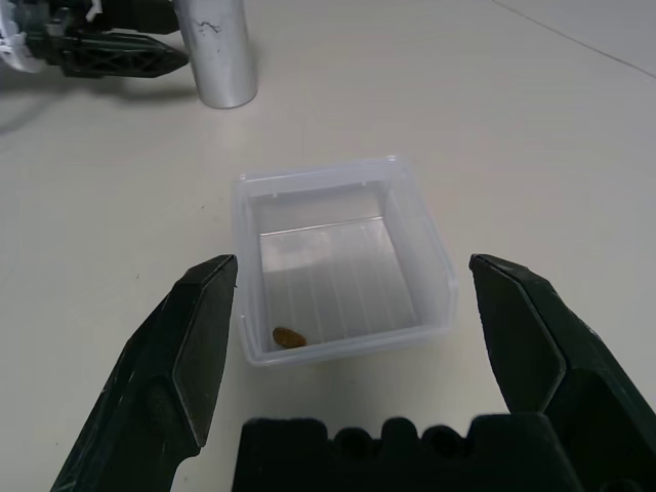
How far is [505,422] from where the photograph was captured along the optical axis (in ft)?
0.197

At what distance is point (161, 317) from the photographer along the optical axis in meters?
0.087

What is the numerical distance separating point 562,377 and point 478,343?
0.141 m

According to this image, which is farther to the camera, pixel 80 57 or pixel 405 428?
pixel 80 57

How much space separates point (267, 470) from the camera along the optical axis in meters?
0.055

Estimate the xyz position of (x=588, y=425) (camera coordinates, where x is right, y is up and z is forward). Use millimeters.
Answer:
(50, -34, 74)

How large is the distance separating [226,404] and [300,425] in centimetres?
14.8

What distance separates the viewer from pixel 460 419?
18.6cm

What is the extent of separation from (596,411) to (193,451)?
0.079 metres

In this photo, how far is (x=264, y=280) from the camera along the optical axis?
0.236 m

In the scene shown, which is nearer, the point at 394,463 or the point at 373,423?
the point at 394,463

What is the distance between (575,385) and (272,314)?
0.168 metres

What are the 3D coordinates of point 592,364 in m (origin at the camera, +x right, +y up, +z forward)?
(0.051, -0.022, 0.074)

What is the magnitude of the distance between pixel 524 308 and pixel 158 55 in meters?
0.319

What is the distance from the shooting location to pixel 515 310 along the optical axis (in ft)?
0.314

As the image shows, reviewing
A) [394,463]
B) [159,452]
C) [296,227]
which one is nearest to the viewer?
[394,463]

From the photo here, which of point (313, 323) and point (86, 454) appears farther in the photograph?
point (313, 323)

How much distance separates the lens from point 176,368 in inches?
3.01

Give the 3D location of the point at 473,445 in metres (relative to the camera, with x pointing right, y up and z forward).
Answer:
(0.022, -0.029, 0.057)

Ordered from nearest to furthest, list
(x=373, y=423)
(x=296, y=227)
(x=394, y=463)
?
(x=394, y=463), (x=373, y=423), (x=296, y=227)

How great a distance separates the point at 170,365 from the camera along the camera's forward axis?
0.248ft

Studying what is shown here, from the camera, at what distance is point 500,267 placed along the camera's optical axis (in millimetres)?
106
